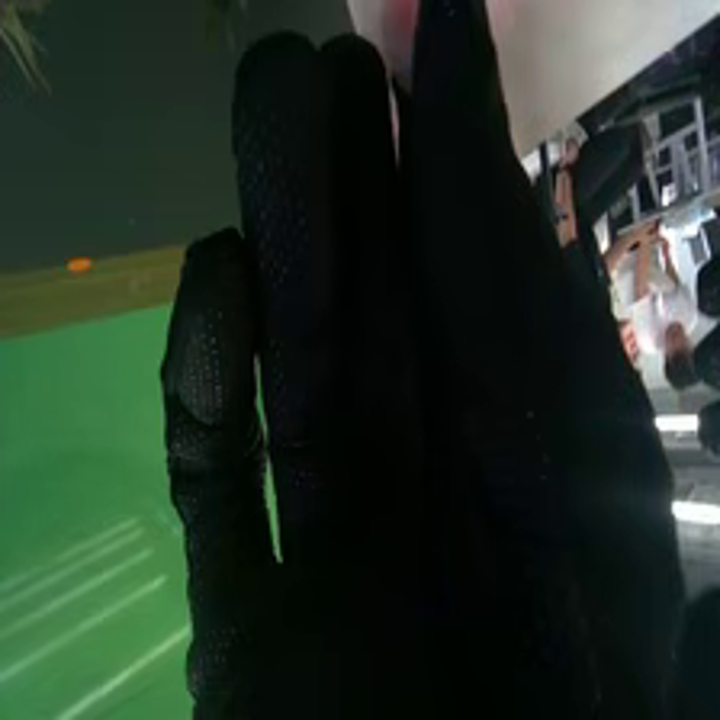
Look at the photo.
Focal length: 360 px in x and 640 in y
estimated 3D distance, the point at [207, 213] to the point at [98, 261] (centimeters)	8
the point at [62, 271] depth (centimeters)	25
sensor-to-point at [207, 213] distance (centimeters)	26
